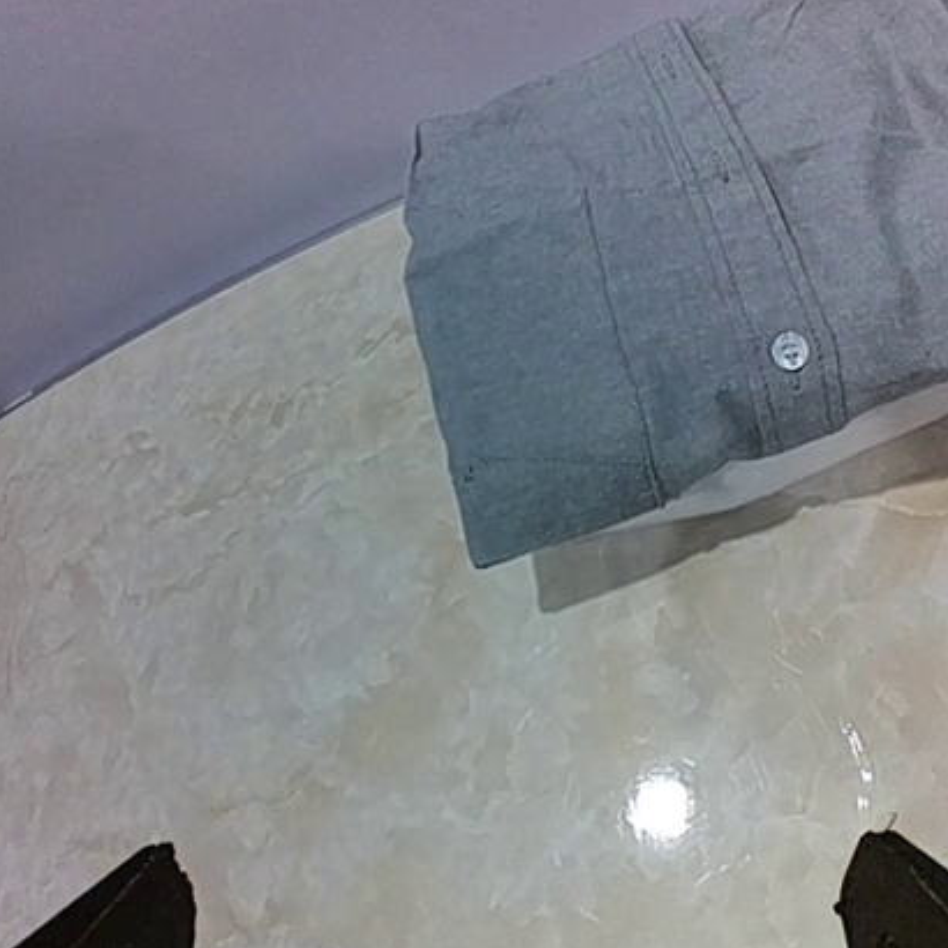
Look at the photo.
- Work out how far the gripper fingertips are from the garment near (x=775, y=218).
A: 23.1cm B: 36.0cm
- A
